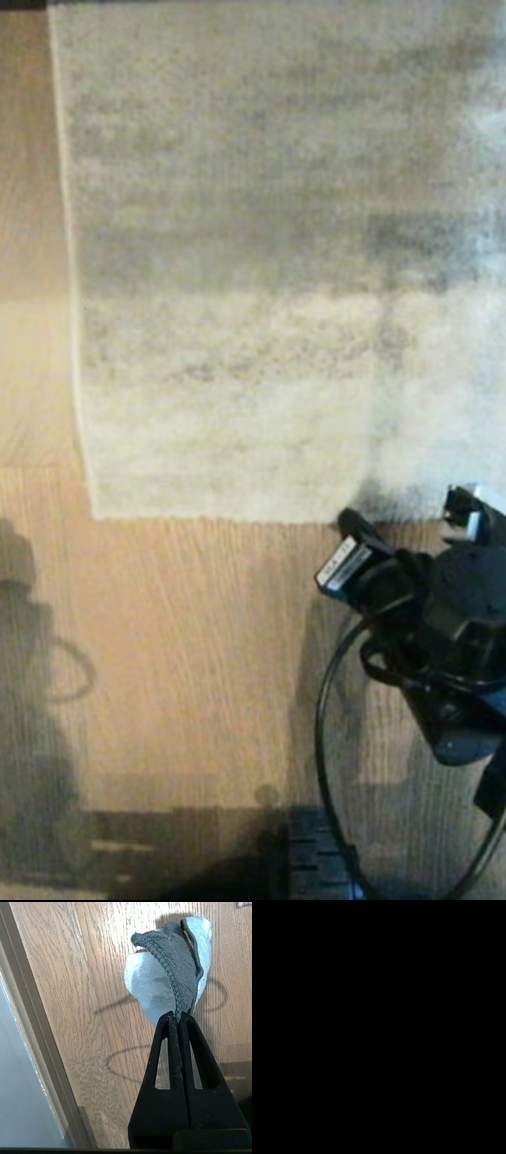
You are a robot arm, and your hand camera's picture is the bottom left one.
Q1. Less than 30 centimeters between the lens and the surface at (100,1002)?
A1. Nope.

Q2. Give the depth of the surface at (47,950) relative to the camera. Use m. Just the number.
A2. 0.46

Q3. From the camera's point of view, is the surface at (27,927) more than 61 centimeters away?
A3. Nope.

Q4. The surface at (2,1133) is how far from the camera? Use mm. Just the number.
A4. 397

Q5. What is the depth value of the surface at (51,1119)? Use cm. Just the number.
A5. 53

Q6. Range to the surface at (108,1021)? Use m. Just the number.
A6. 0.51

